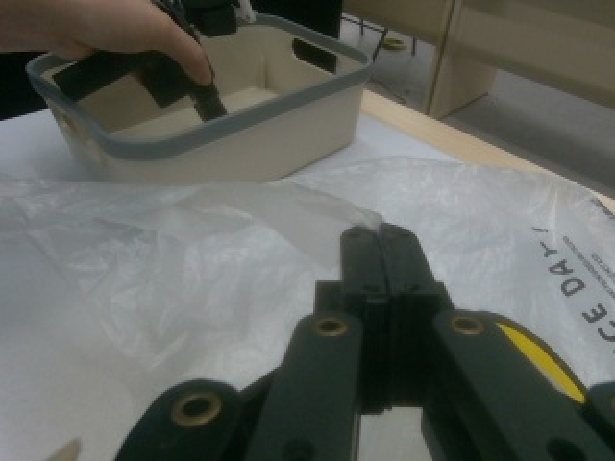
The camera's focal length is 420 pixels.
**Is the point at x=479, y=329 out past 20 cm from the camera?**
No

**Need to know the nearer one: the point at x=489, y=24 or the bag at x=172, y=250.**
bag at x=172, y=250

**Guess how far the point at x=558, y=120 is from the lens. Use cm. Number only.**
202.5

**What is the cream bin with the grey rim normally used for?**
It is normally used for storing or carrying things.

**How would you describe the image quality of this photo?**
The photo is somewhat soft and grainy, with dull lighting.

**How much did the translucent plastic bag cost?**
The photo can't show what the bag cost, so I can't tell.

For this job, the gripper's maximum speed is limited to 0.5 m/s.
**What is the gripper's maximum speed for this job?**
0.5 m/s

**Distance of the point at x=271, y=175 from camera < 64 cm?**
Yes

